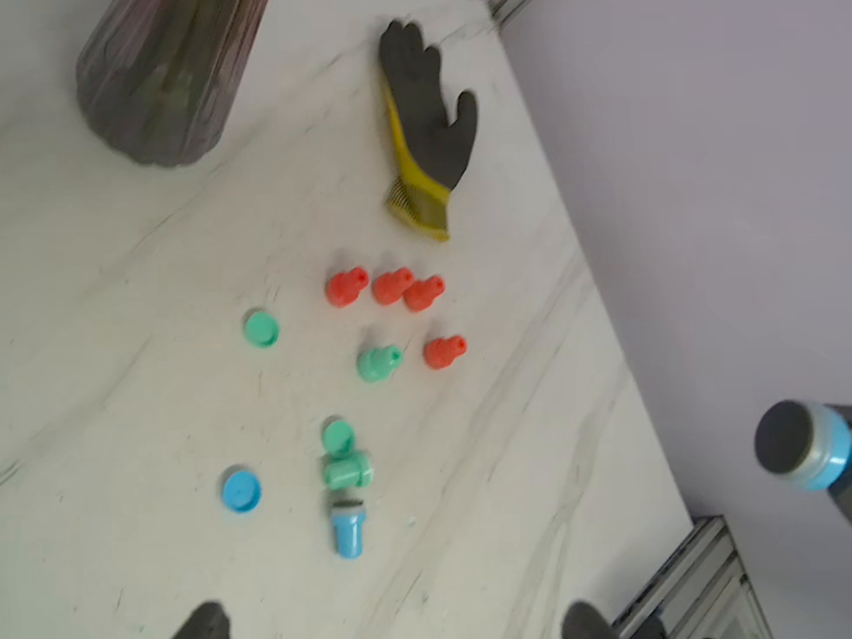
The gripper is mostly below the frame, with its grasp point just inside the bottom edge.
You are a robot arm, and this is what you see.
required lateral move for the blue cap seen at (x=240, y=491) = Left
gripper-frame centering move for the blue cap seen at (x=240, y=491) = 0.113 m left, 0.203 m down
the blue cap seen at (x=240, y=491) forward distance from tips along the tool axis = 0.245 m
